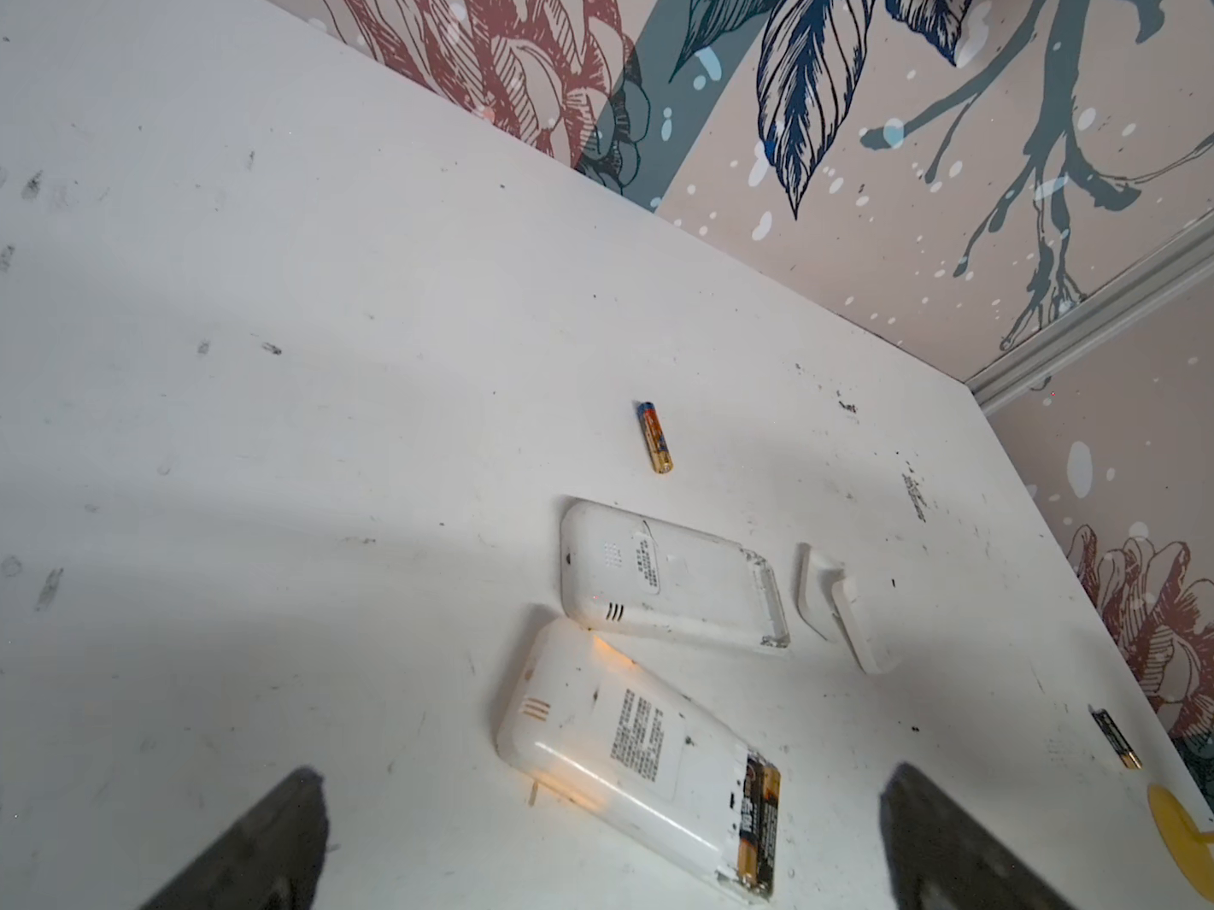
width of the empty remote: 0.054 metres
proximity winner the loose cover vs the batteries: the batteries
